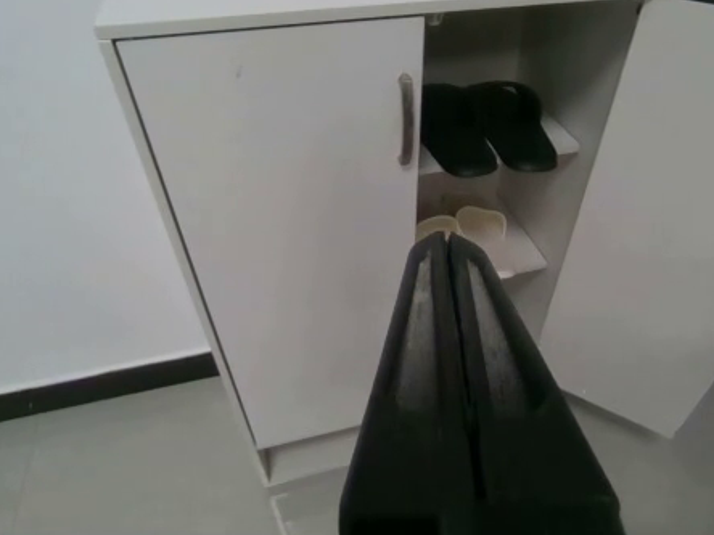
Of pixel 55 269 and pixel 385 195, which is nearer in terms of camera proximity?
pixel 385 195

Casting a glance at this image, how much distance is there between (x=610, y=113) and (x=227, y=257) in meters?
0.405

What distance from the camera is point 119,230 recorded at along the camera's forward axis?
29.90 inches

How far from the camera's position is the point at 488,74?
71.4cm

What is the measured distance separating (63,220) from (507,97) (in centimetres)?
60.2

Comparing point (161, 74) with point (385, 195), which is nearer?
point (161, 74)

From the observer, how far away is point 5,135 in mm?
650

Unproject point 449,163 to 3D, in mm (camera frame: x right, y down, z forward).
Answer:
(100, -113, 562)

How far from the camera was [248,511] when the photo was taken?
0.819 m

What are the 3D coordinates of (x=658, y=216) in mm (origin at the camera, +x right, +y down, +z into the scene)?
(328, -56, 546)

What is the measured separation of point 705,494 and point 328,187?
0.809 m

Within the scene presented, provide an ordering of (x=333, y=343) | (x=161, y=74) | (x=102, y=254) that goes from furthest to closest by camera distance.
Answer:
(x=102, y=254) → (x=333, y=343) → (x=161, y=74)

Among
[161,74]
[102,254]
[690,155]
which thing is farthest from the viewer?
[102,254]

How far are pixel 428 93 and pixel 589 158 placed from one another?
206 mm

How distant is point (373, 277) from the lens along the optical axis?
571mm

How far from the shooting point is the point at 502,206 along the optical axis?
832 millimetres

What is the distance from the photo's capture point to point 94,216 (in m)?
0.737

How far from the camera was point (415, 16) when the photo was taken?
0.399 meters

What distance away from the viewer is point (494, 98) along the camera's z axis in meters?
0.641

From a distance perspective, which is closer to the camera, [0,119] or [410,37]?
[410,37]

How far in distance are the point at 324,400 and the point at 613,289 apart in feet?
1.310

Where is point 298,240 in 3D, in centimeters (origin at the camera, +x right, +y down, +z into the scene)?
(-5.6, -2.6, 51.2)

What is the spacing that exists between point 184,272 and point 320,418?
323mm
